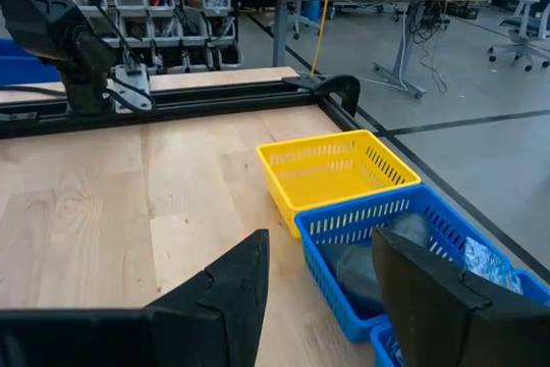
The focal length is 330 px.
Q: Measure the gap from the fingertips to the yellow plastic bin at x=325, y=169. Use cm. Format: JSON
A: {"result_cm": 32.1}
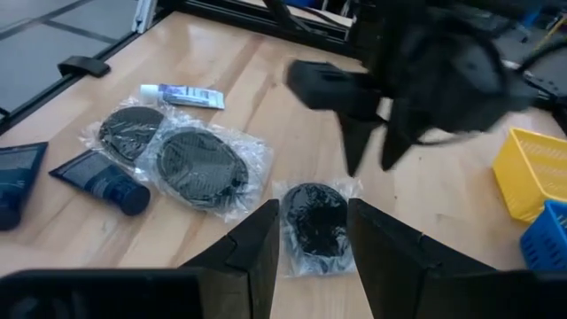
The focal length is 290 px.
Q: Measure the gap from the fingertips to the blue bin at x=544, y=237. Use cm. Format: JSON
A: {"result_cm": 29.1}
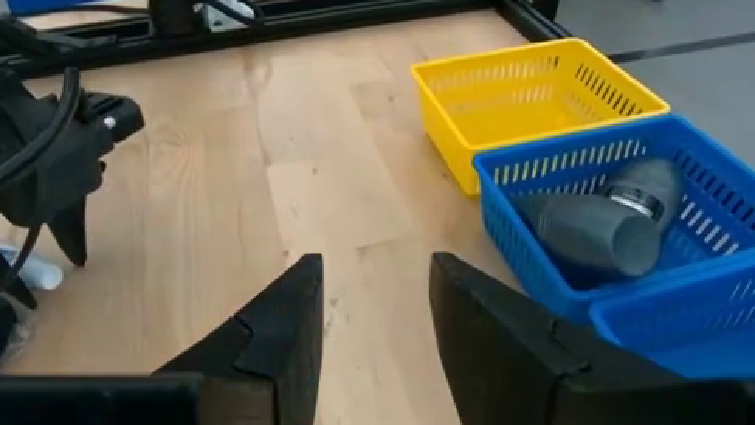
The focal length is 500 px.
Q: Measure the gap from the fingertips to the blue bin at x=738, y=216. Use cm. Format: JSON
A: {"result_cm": 30.1}
